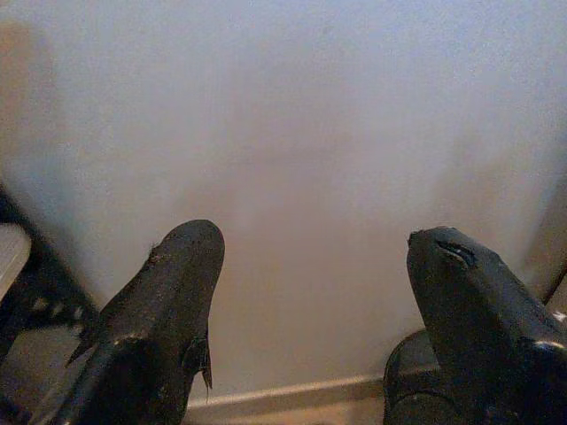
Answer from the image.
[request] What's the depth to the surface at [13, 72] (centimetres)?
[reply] 35.9 cm.
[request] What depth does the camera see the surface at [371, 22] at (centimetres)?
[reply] 36.4 cm.
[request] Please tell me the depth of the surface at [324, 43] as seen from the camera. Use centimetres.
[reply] 37.3 cm.
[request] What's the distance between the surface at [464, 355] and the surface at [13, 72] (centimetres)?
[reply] 45.6 cm.
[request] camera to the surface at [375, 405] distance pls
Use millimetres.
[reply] 858 mm.
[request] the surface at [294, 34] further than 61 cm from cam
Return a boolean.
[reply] False
